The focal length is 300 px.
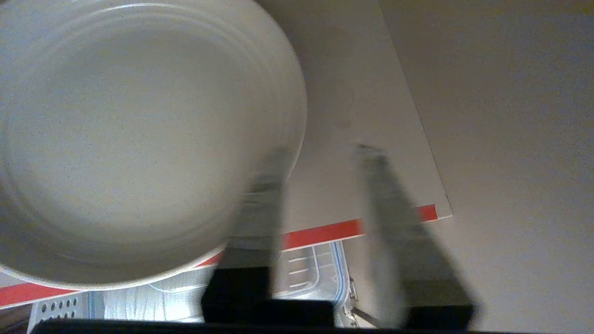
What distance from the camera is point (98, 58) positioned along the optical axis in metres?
0.21

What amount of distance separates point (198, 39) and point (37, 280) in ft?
0.58

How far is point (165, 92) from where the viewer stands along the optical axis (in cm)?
20.7

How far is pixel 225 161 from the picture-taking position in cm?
19.5

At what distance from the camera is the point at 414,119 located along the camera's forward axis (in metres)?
0.22

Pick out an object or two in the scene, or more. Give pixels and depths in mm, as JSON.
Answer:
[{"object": "dish", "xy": [138, 138], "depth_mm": 195}]

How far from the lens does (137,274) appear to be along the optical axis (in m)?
0.15

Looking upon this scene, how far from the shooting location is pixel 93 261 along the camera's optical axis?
159 mm

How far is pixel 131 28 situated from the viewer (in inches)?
8.53

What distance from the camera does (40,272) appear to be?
142 millimetres

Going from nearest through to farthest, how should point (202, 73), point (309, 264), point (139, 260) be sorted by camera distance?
point (139, 260) → point (202, 73) → point (309, 264)

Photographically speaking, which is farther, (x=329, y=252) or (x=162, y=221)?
(x=329, y=252)

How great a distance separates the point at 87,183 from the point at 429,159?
222 mm

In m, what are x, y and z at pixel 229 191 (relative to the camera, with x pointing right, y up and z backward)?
(-0.043, -0.015, -0.189)

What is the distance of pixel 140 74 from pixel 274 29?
0.324 feet

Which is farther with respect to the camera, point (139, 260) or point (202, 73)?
point (202, 73)

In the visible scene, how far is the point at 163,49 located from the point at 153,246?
139 millimetres

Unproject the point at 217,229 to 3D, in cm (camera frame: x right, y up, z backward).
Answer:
(-4.8, -3.6, -17.7)
